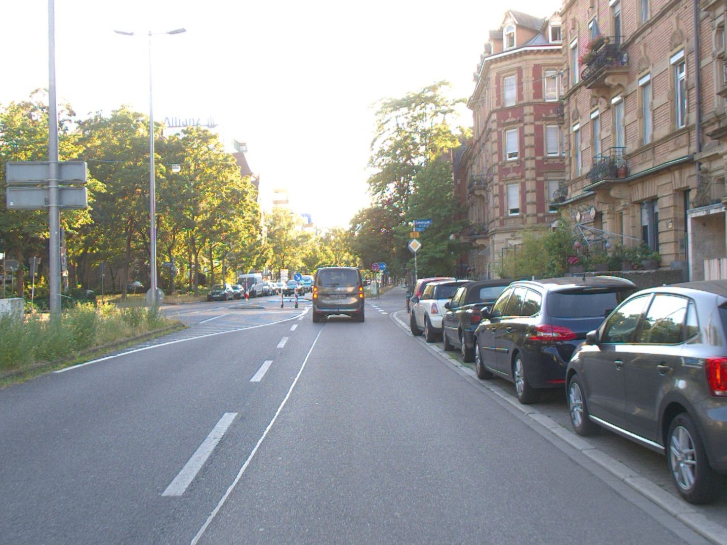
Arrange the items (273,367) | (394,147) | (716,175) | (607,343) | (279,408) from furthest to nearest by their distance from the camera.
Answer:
(394,147), (716,175), (273,367), (279,408), (607,343)

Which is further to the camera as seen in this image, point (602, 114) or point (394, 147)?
point (394, 147)

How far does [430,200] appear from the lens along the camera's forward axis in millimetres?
67861

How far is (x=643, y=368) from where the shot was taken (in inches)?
248

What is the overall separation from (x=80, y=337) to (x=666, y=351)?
12.3 meters

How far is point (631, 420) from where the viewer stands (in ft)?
22.4

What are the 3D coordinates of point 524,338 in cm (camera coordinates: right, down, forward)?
(195, 77, 994)

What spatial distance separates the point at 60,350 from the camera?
14575mm

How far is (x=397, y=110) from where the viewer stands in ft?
243

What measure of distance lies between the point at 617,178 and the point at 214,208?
171ft

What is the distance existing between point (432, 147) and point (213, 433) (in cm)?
6796

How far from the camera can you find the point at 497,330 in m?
11.5

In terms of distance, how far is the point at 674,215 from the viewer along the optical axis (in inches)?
990

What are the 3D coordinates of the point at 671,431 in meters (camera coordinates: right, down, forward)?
(2.17, 1.07, 5.85)

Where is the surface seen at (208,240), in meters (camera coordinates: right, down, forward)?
(-14.90, -2.91, 78.40)

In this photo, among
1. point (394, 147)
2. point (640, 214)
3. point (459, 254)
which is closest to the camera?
point (640, 214)

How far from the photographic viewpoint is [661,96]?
85.1 ft

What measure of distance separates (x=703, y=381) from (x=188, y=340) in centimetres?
1669

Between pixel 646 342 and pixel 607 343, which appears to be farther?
pixel 607 343

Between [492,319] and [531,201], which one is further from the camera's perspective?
[531,201]

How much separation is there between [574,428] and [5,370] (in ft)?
27.9

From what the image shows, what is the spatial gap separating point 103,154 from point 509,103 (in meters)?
30.2

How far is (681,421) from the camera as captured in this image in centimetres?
593
